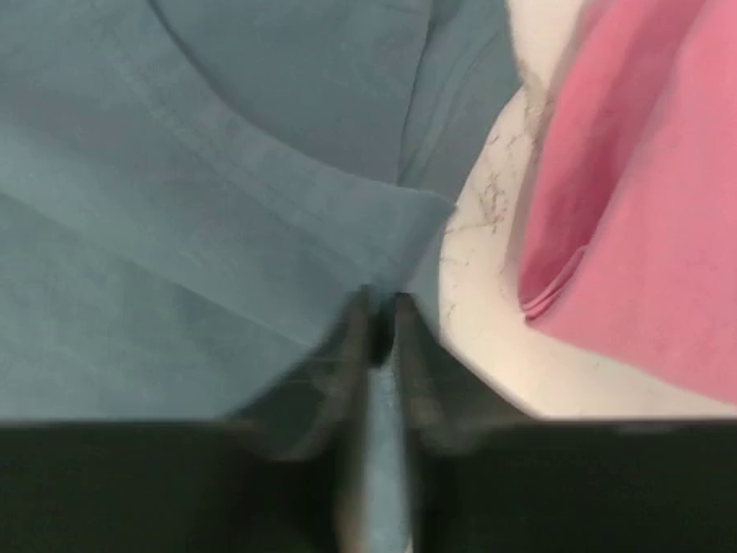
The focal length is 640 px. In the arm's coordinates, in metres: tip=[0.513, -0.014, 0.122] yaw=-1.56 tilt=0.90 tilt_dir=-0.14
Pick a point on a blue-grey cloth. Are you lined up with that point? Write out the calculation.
Blue-grey cloth: pixel (196, 77)
Spot straight below the gripper: (337, 280)
Error right in the image: about -0.052 m
Error up in the image: about 0.078 m
Image right, in the arm's axes = (cos(yaw), sin(yaw)) = (cos(-1.56), sin(-1.56)) = (0.011, -1.000)
Image up, in the arm's axes = (-sin(yaw), cos(yaw)) = (1.000, 0.011)
Move = error right * image right + error up * image up = -0.052 * (0.011, -1.000) + 0.078 * (1.000, 0.011) = (0.077, 0.053) m
Target = tip + move = (0.513, -0.014) + (0.077, 0.053) = (0.590, 0.039) m
Distance to move = sqrt(0.077^2 + 0.053^2) = 0.093 m
Lined up (within 0.02 m)? 0.093 >= 0.02, so no
